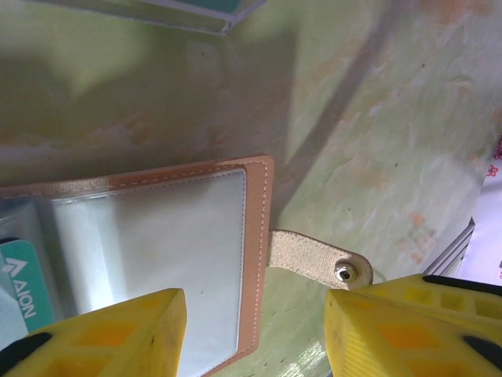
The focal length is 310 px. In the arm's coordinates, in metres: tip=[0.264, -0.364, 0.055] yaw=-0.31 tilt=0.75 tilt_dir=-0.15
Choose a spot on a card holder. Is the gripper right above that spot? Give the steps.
Card holder: at (180, 236)
Where the gripper would land: (210, 251)
Gap right in the picture ≈ -0.009 m
Gap up in the picture ≈ 0.010 m
Picture right, in the arm's axes = (cos(yaw), sin(yaw)) = (cos(-0.31), sin(-0.31)) = (0.952, -0.305)
Picture up, in the arm's axes = (-sin(yaw), cos(yaw)) = (0.305, 0.952)
Move = gap right × picture right + gap up × picture up = -0.009 × (0.952, -0.305) + 0.010 × (0.305, 0.952) = (-0.006, 0.012) m
Target = tip + move = (0.264, -0.364) + (-0.006, 0.012) = (0.258, -0.352) m
Length of the move = √((-0.006)² + 0.012²) = 0.013 m
Lined up (within 0.02 m)? 0.013 < 0.02, so yes
